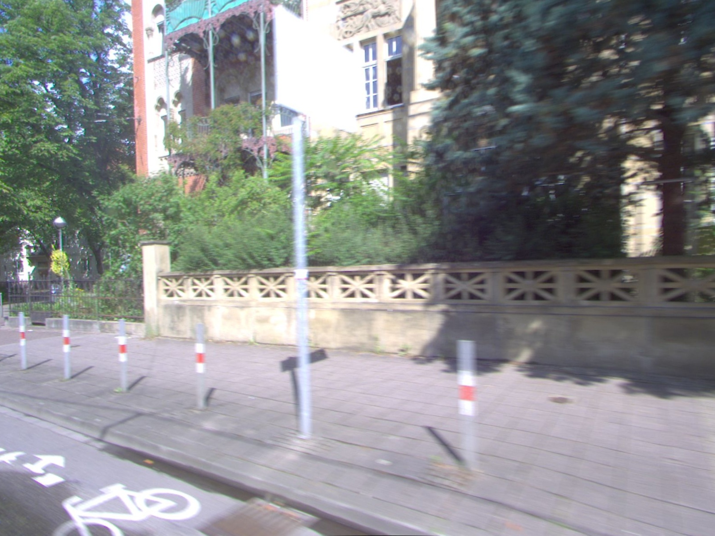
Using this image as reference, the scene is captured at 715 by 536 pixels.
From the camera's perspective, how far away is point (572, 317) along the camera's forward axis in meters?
5.59

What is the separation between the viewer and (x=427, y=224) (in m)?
8.70

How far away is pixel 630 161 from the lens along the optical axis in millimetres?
6606

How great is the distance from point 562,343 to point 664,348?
44.7 inches

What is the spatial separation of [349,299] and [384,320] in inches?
28.4

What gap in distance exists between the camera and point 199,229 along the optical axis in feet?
29.3

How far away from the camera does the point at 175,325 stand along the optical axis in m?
9.62

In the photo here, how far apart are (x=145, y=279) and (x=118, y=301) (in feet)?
6.29

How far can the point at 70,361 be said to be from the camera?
6600mm

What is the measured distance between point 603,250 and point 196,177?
15799mm

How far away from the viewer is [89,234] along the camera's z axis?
44.5 metres

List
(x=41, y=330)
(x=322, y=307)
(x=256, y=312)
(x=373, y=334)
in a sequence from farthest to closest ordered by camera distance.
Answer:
1. (x=41, y=330)
2. (x=256, y=312)
3. (x=322, y=307)
4. (x=373, y=334)

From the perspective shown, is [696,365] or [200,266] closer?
[696,365]

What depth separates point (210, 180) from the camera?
14405 millimetres

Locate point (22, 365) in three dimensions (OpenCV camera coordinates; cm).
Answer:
(-543, 153, 742)

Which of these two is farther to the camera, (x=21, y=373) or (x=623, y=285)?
(x=21, y=373)

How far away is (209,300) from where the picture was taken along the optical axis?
910 centimetres

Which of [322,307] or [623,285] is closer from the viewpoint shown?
[623,285]

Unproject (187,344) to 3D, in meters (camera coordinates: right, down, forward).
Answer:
(-3.30, 1.44, 8.71)

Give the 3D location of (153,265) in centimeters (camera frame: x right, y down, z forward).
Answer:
(-447, -5, 989)

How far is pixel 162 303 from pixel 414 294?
5806mm

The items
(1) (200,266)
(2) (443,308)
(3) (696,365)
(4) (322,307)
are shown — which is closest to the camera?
(3) (696,365)

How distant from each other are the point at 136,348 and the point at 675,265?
8.80 meters
